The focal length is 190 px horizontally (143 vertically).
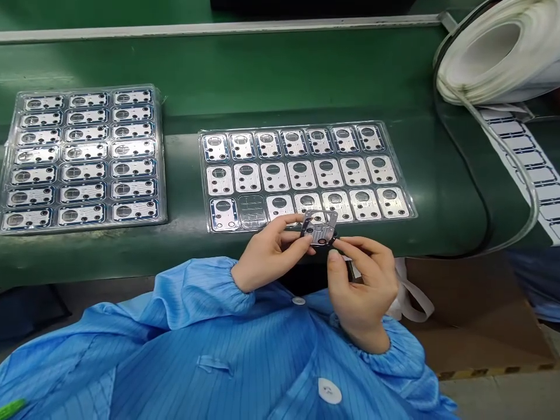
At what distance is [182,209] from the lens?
26.5cm

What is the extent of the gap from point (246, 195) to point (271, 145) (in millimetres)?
123

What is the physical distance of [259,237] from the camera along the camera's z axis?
0.222 metres

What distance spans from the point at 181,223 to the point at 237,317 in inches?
7.09

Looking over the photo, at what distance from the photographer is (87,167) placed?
22.6cm

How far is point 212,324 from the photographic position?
191mm

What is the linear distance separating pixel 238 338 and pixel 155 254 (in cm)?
16.9

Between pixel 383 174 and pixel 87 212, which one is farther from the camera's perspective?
pixel 383 174

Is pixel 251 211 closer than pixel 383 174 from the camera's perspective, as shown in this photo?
Yes

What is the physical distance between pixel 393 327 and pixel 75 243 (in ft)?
1.513

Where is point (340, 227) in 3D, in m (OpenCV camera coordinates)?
(0.088, 0.036, 0.310)

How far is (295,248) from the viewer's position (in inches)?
8.91

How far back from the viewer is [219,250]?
0.851ft

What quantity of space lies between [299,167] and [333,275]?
21.5 centimetres

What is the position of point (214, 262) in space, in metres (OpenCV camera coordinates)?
(-0.084, 0.089, 0.226)

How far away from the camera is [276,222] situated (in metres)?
0.233

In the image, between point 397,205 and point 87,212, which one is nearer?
point 87,212

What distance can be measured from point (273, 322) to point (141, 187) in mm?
300

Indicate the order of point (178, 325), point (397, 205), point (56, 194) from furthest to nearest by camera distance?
1. point (397, 205)
2. point (56, 194)
3. point (178, 325)

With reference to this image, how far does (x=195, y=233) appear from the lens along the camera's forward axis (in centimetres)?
25.6

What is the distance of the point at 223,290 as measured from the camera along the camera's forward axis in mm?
191

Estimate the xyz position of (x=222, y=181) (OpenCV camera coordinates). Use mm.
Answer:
(-91, -61, 284)

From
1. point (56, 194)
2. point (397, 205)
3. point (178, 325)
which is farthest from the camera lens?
point (397, 205)
